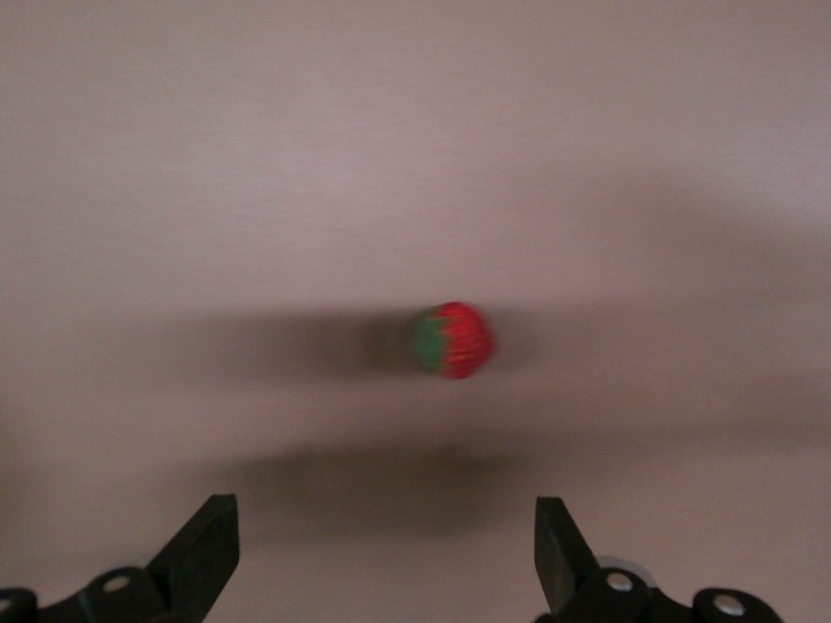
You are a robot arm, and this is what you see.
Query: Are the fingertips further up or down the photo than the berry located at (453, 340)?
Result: down
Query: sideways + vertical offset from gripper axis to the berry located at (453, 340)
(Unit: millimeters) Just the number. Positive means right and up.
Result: (23, 50)
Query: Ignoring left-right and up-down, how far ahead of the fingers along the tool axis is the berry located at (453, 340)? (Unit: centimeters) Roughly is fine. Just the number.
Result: 3
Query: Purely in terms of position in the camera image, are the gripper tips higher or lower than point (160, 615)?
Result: higher
